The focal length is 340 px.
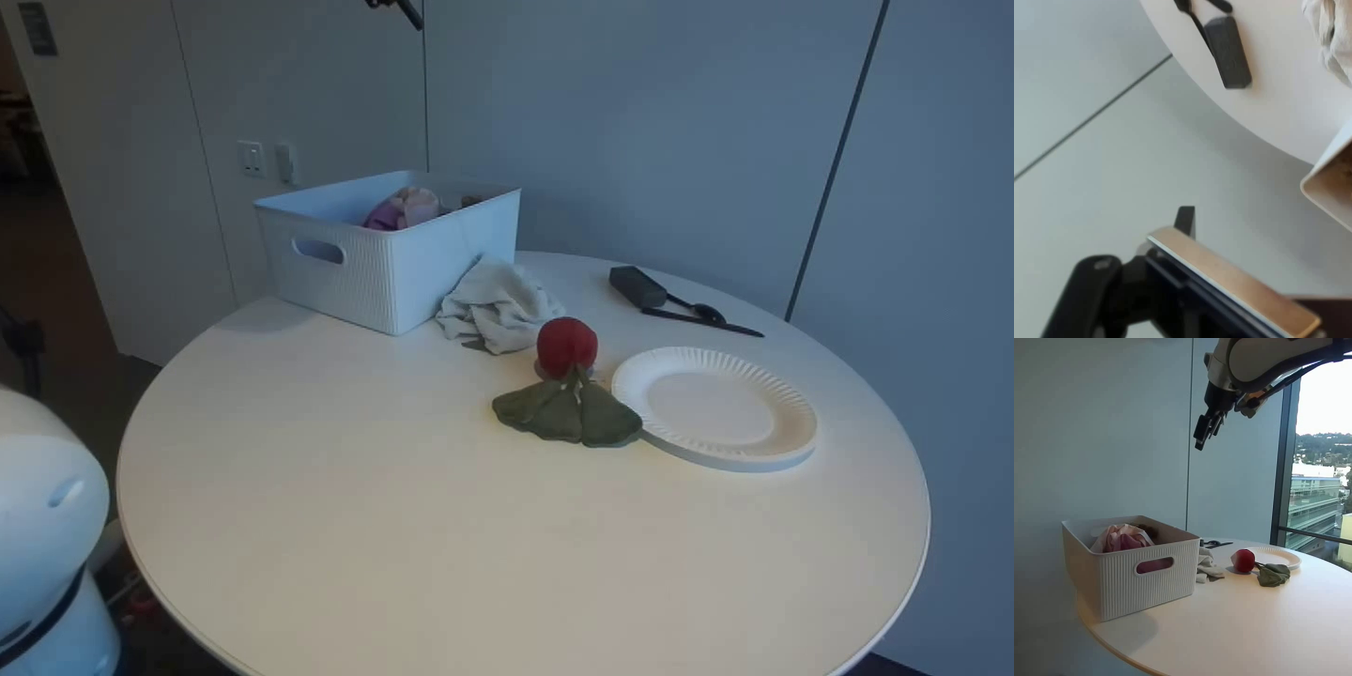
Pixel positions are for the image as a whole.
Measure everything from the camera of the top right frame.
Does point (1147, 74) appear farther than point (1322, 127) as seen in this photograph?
Yes

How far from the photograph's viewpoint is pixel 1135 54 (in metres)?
1.088

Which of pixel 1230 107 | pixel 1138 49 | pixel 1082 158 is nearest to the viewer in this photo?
pixel 1230 107

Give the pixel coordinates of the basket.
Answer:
[1347,127]

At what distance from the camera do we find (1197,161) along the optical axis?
3.075 ft

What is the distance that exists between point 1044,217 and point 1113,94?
15.38 inches

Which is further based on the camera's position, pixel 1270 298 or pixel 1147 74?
pixel 1147 74

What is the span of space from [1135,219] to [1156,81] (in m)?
0.440

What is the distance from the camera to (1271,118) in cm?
68.5

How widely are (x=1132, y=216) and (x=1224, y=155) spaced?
300 mm

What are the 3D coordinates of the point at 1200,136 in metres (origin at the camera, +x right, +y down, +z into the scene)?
(0.051, -0.091, 0.976)

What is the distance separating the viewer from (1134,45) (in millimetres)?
1101

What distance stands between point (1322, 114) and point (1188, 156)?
41.9 cm

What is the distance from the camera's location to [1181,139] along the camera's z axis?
3.163 ft

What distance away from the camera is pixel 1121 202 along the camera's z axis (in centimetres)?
85.9

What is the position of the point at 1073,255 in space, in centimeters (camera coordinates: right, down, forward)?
(-23.6, 18.9, 78.8)

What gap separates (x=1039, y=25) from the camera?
1096 millimetres

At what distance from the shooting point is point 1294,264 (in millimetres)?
826
